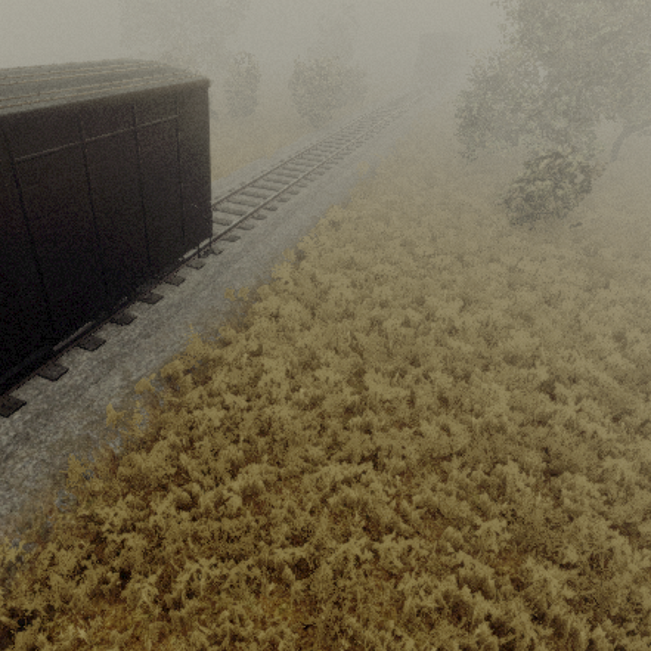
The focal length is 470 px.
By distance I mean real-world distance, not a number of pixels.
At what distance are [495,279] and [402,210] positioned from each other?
556 centimetres

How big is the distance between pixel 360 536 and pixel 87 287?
6.11 meters

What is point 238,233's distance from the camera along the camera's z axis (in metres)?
14.8

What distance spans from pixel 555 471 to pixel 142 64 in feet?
37.2

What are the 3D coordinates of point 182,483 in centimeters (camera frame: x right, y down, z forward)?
(-243, 262, 778)

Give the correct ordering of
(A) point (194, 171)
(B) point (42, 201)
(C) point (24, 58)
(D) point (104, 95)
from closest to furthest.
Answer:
(B) point (42, 201)
(D) point (104, 95)
(A) point (194, 171)
(C) point (24, 58)

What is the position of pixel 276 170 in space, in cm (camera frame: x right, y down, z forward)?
(-227, -701, 2082)

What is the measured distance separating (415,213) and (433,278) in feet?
16.6

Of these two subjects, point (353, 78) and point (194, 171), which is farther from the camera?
point (353, 78)

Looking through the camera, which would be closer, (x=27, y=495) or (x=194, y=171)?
(x=27, y=495)

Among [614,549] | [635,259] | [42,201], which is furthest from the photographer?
[635,259]

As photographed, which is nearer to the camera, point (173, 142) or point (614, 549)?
point (614, 549)

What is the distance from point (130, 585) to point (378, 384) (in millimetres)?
5599

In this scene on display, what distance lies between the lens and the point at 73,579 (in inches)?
248

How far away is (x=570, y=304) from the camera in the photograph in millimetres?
13454

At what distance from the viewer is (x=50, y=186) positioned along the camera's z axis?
259 inches

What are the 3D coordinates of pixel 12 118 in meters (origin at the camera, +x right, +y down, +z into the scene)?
(-4.11, -2.72, 5.64)

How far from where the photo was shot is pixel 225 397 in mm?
8962

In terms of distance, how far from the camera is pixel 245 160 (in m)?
22.9

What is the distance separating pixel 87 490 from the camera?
7.20 m

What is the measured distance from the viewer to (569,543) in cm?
774

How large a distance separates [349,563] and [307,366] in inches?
183
